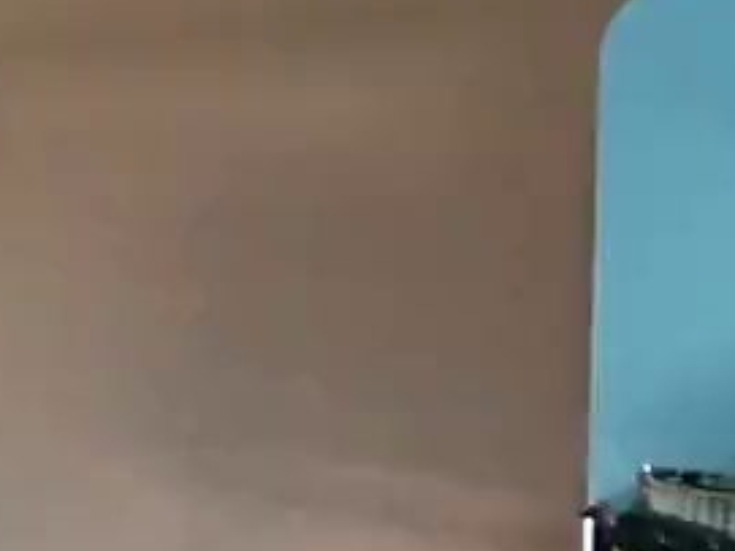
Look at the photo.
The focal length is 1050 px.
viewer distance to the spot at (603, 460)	15.4 centimetres
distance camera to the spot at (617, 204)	15.2 centimetres
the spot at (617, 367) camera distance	15.3 centimetres
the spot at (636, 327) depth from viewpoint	15.1 centimetres
